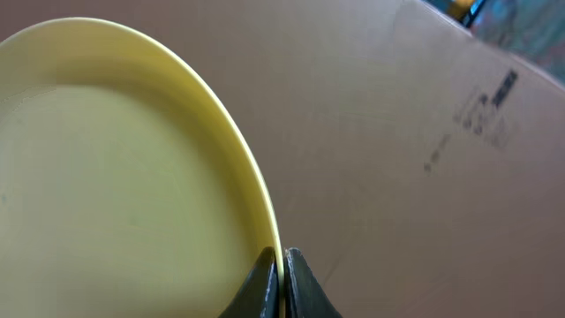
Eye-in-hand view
Give the two-axis move, ignoring depth, that centers the gripper on the lime-yellow round plastic plate seen at x=115, y=177. left by 8.2 cm, then up by 0.4 cm
Still short of the lime-yellow round plastic plate seen at x=115, y=177 after the jaws advance 3 cm straight ahead? Yes or no? yes
